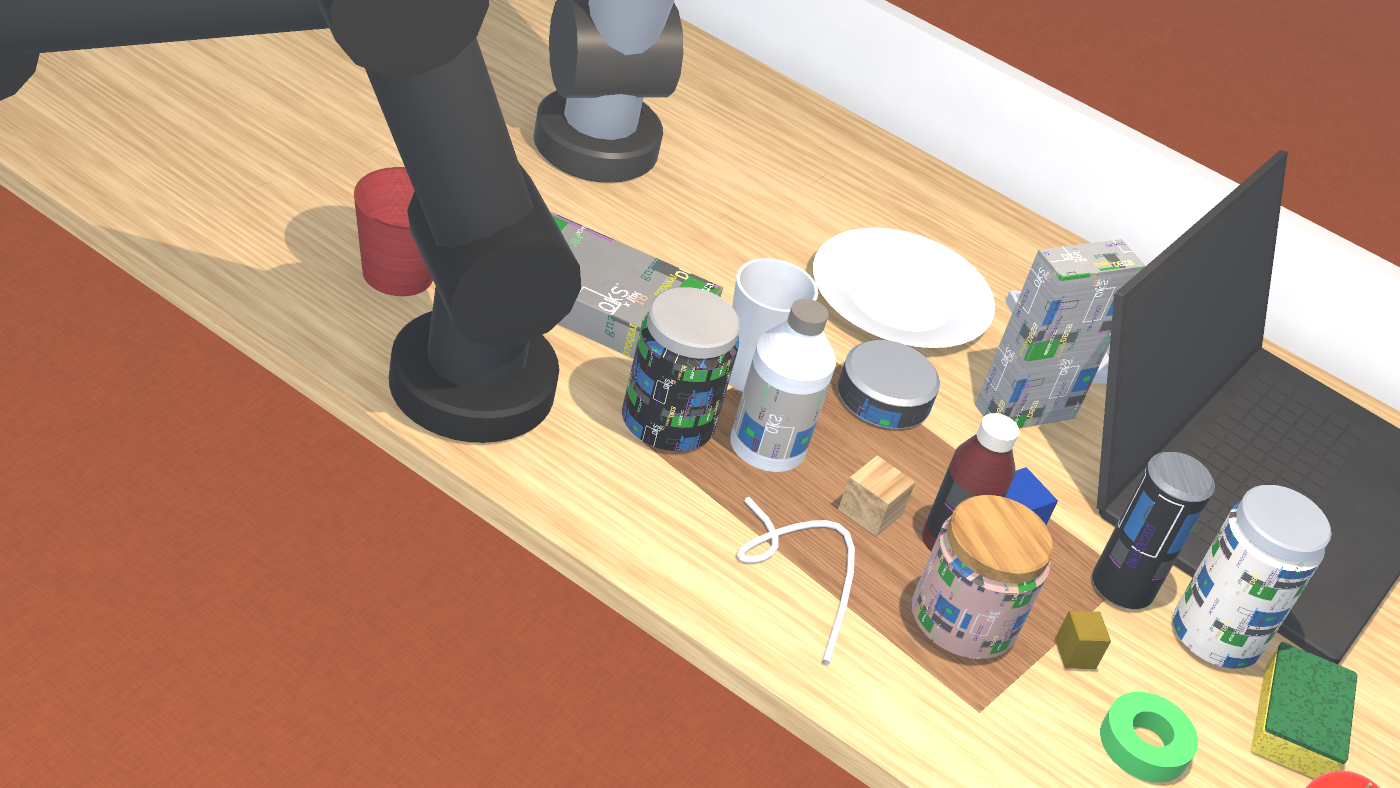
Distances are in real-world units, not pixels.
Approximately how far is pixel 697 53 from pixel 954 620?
0.84 m

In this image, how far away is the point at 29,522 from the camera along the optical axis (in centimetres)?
215.2

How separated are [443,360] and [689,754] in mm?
847

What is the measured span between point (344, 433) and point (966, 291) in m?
1.01

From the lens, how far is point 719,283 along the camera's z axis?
1.64 metres

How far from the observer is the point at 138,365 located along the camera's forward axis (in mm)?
2388

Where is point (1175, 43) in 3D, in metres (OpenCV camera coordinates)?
(0.993, -0.732, 3.697)

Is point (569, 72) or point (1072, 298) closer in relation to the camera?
point (1072, 298)

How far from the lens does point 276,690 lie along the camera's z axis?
6.702 feet

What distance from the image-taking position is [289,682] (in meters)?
2.06

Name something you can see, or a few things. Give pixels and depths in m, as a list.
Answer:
- block (1082, 639): 1.341 m

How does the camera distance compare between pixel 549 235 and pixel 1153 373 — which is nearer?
pixel 549 235

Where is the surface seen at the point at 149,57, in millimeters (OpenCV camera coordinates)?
(-535, -327, 1721)

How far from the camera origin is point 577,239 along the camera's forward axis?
1.58 m

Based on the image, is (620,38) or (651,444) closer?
(651,444)

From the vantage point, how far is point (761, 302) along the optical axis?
5.014ft

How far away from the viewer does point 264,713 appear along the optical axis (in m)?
2.02

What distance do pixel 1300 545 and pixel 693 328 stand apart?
48.5cm
